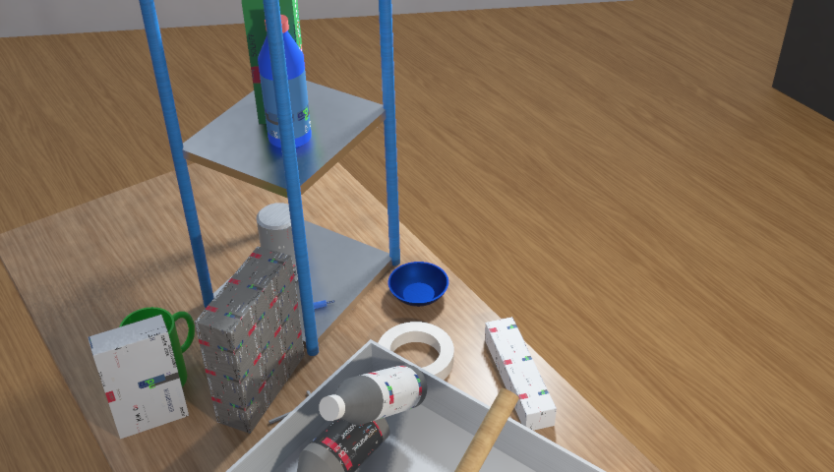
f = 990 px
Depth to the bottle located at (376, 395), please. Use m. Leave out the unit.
1.24
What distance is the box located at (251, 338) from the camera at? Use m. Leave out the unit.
1.32
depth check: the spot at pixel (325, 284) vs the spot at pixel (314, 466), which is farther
spot at pixel (325, 284)
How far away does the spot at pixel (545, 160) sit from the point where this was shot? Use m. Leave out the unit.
3.10
